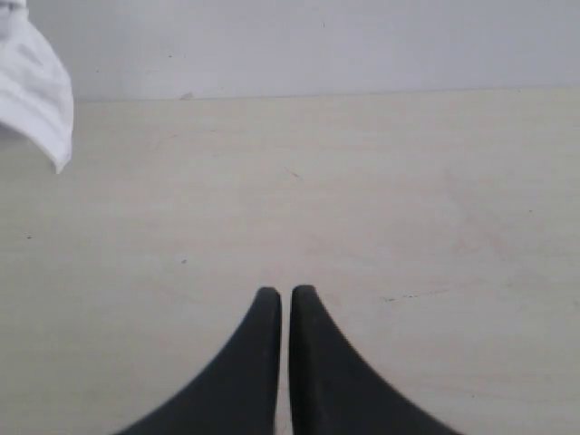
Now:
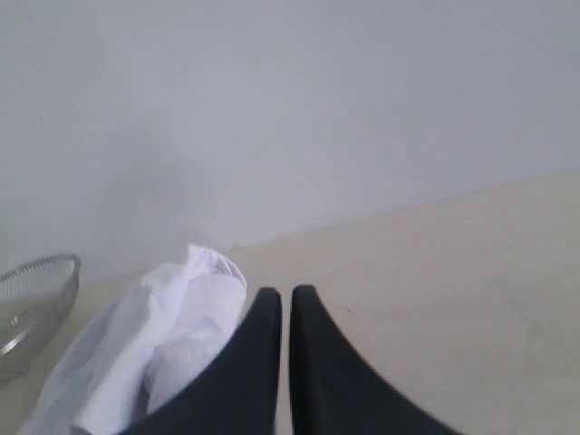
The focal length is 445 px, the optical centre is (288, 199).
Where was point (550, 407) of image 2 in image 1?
[469, 290]
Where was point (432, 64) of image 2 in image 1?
out of view
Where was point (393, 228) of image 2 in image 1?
[356, 108]
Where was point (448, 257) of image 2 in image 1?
[404, 145]
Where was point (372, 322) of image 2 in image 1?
[317, 192]
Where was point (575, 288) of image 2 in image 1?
[518, 193]
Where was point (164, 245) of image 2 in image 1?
[107, 77]
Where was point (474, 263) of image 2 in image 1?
[428, 154]
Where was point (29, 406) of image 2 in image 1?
out of view
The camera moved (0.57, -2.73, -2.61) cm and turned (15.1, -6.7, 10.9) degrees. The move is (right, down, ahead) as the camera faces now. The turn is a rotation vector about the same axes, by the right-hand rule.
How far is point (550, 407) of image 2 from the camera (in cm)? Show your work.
Match in image 1: (469, 290)
Lens distortion: small
Without the rotation = (469, 290) rotated by (-15.1, 6.7, -10.9) degrees = (581, 383)
Parallax in x = 581 - 550 = 31 px
Pixels from centre = 581 - 288 = 293 px
Depth = (focal length · move right - pixels from centre · move ahead) / parallax = (445 · 0.57 - 293 · (-2.61)) / 31 = (253.65 - (-764.73)) / 31 = 1018.38 / 31 = 32.9 cm
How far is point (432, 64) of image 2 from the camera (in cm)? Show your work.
Match in image 1: out of view, so can't triangulate
Depth by eye ≈ 58.3 cm
